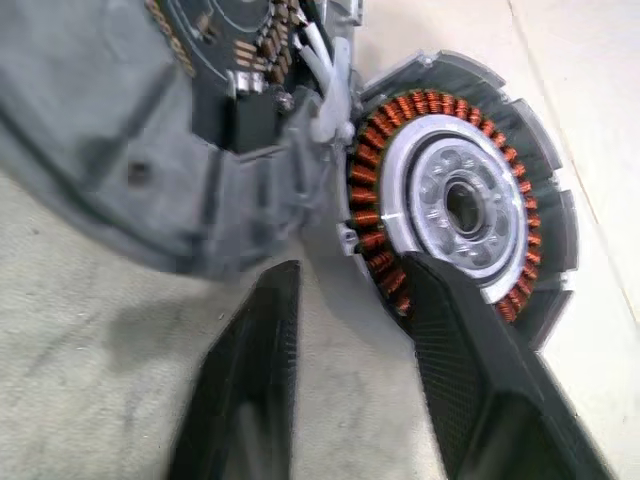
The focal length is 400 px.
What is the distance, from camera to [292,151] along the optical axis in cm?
9.8

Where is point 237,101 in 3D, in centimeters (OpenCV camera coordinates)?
(-1.8, -3.3, 9.3)

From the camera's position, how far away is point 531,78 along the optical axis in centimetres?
21.0

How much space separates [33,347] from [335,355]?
75mm

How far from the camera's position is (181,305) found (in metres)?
0.099

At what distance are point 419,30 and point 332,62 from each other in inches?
3.24

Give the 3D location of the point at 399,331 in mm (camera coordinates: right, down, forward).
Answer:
(27, 29, 126)

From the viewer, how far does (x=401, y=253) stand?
10.4 centimetres

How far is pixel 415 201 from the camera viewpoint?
0.115 meters

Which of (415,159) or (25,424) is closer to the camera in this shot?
(25,424)

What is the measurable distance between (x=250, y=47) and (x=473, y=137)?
7.8 cm

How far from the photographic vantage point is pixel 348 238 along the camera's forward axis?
10.7cm

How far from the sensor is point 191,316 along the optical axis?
0.100 meters

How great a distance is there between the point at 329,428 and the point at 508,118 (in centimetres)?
12.6

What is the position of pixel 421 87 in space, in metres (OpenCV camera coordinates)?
(0.036, -0.052, 0.133)

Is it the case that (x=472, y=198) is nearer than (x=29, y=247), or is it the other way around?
(x=29, y=247)

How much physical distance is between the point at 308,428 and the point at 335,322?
3.0 centimetres

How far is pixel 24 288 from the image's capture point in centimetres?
8.6

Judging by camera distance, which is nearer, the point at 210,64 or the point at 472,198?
the point at 210,64

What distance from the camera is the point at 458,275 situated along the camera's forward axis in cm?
8.0
